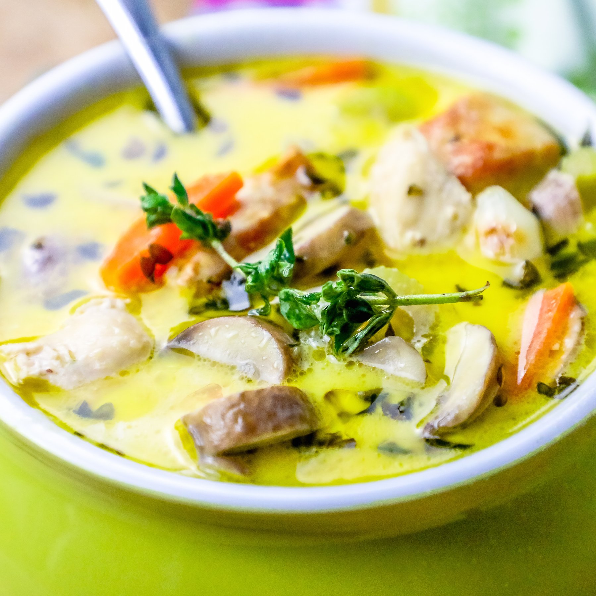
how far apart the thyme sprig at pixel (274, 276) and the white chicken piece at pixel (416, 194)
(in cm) 4 centimetres or so.
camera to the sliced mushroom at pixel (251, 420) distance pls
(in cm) Maybe 16 centimetres.
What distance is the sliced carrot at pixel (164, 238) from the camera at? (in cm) Somewhere near 19 centimetres.
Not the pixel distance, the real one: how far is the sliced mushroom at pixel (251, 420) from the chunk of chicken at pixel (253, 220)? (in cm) roughly 5 centimetres
